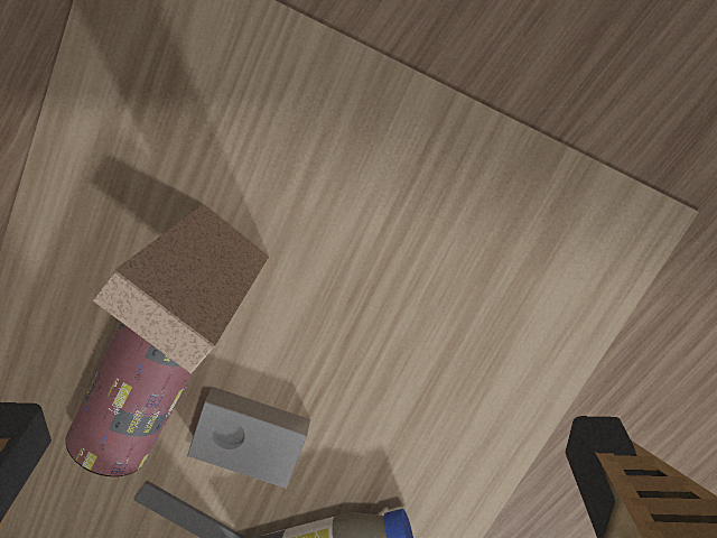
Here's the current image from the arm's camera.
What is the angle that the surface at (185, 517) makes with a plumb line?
Roughly 90 deg.
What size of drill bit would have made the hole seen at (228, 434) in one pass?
Roughly 2 cm.
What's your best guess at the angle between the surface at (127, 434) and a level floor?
Roughly 23 deg.
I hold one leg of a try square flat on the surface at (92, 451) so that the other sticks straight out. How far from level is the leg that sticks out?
Roughly 82 deg.
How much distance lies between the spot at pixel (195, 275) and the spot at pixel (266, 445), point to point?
Roughly 16 cm.
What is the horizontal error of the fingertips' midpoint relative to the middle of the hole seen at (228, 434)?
Roughly 18 cm.
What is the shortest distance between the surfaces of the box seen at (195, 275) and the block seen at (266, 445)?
Roughly 9 cm.
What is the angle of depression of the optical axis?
Roughly 72 deg.
